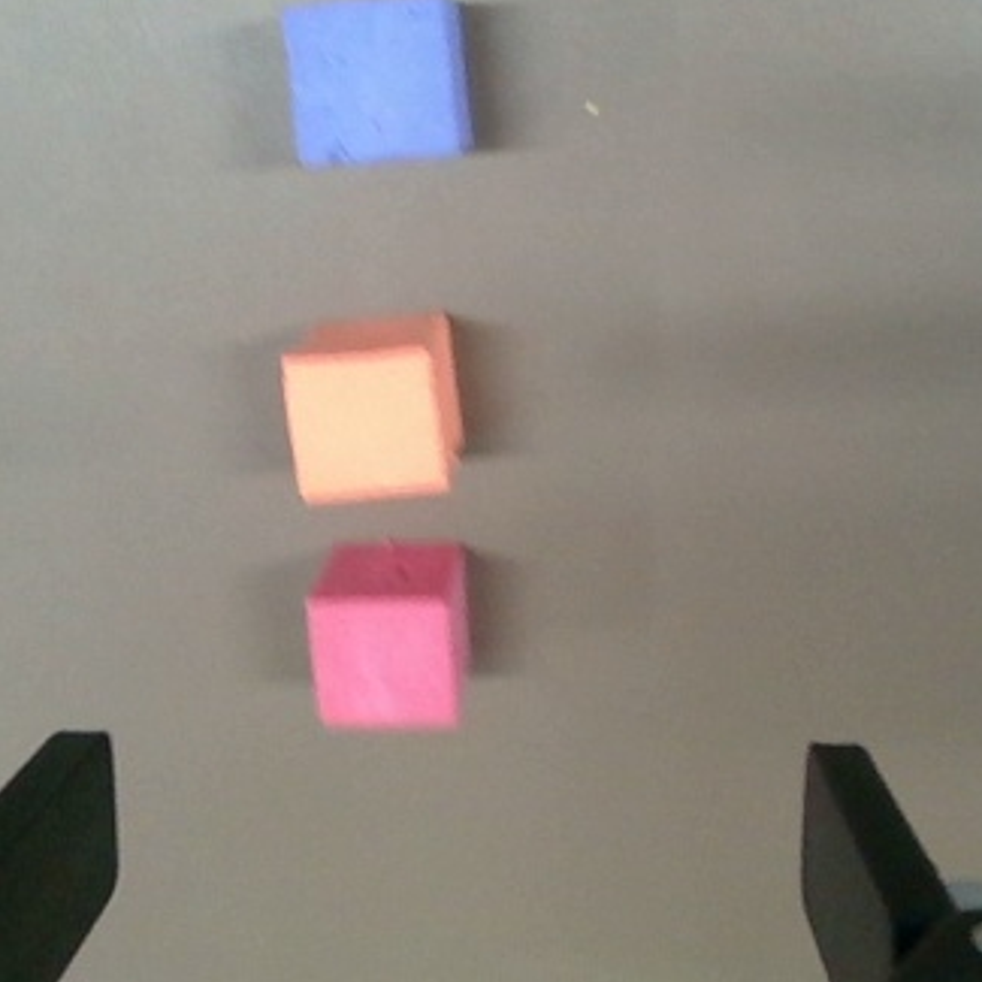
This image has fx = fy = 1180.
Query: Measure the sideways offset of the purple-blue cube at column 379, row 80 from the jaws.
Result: left: 48 millimeters
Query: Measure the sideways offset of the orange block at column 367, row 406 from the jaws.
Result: left: 57 millimeters
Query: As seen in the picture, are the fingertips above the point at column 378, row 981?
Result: yes
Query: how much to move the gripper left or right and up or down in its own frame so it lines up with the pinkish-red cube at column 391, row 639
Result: left: 51 millimeters / down: 82 millimeters
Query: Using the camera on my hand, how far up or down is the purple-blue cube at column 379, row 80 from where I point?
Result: up: 144 millimeters
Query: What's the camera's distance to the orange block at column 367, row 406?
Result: 464 millimeters
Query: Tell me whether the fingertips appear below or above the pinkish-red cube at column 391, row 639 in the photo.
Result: below
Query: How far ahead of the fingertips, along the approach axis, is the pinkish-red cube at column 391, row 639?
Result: 325 millimeters
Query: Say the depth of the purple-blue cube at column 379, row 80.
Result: 436 millimeters
